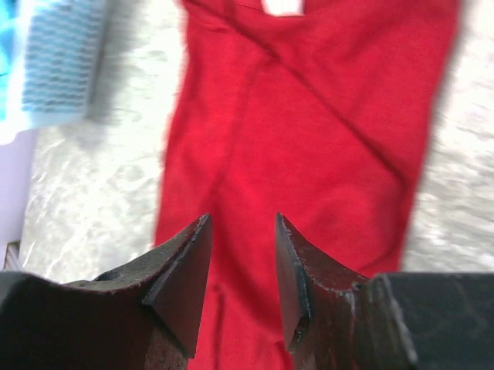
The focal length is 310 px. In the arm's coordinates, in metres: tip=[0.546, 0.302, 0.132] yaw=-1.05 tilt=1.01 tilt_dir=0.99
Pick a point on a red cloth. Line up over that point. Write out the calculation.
Red cloth: pixel (301, 119)
Where the gripper would land: (324, 205)
Offset right in the image ≈ -0.019 m
Offset up in the image ≈ 0.067 m
Image right, in the arm's axes = (cos(yaw), sin(yaw)) = (cos(-1.05), sin(-1.05)) = (0.498, -0.867)
Image up, in the arm's axes = (-sin(yaw), cos(yaw)) = (0.867, 0.498)
Move = offset right × image right + offset up × image up = -0.019 × (0.498, -0.867) + 0.067 × (0.867, 0.498) = (0.049, 0.050) m
Target = tip + move = (0.546, 0.302) + (0.049, 0.050) = (0.595, 0.352) m
Distance to move = √(0.049² + 0.050²) = 0.070 m
Already lined up (within 0.02 m)? 0.070 ≥ 0.02, so no
